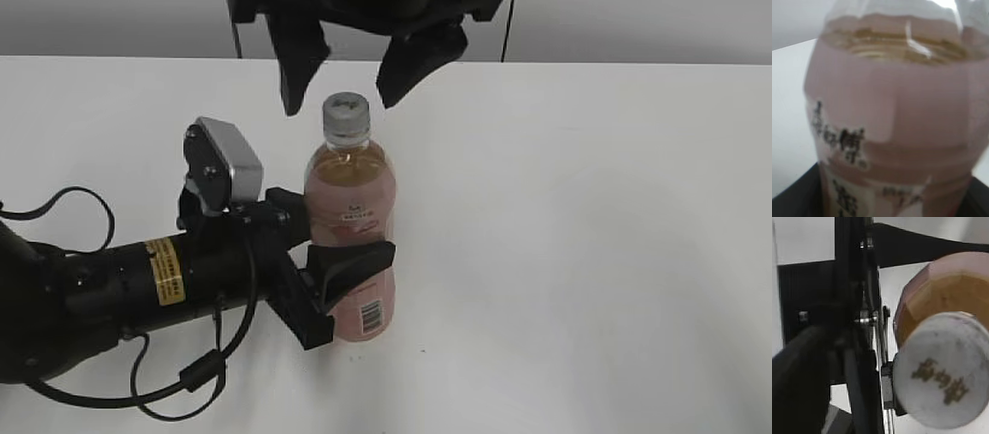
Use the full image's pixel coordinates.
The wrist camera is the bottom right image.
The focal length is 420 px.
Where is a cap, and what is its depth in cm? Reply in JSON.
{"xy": [947, 370], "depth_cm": 11.6}
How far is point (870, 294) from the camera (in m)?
0.217
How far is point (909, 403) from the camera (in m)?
0.119
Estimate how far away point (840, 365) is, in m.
0.205
